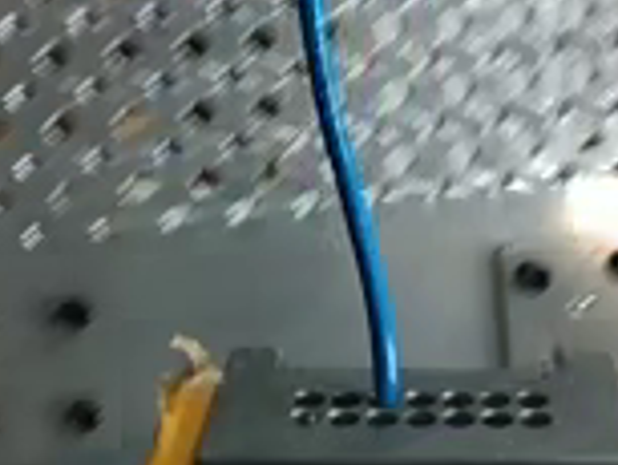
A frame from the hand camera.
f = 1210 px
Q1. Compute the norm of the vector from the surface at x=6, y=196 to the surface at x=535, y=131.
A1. 16.0 cm

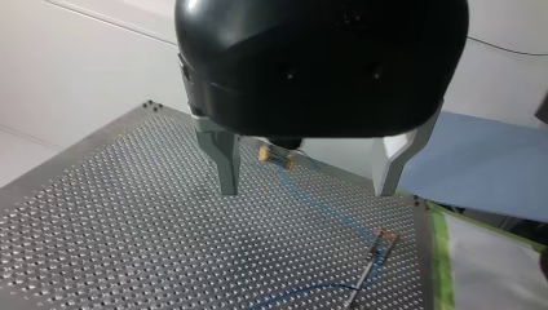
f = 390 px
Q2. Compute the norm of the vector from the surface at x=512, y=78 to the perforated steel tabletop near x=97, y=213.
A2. 131.9 cm

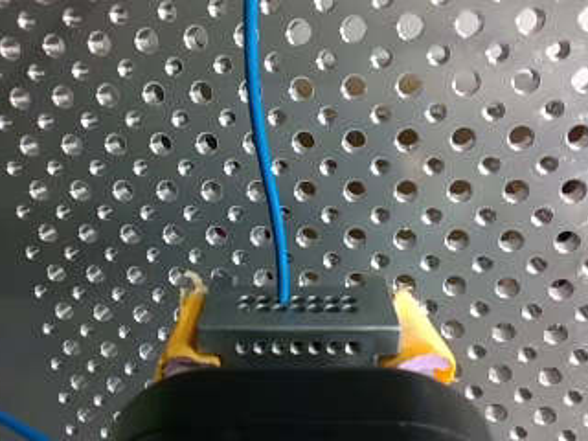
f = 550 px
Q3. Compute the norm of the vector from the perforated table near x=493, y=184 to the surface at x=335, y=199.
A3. 6.0 cm

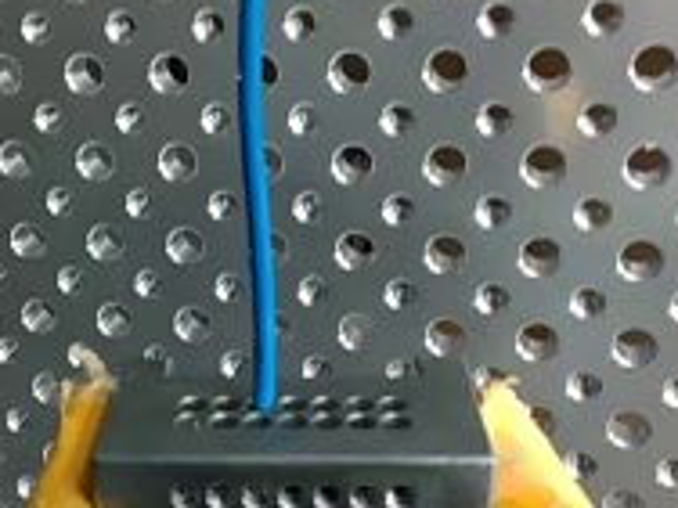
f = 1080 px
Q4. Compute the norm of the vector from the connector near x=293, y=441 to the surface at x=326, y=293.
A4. 13.4 cm

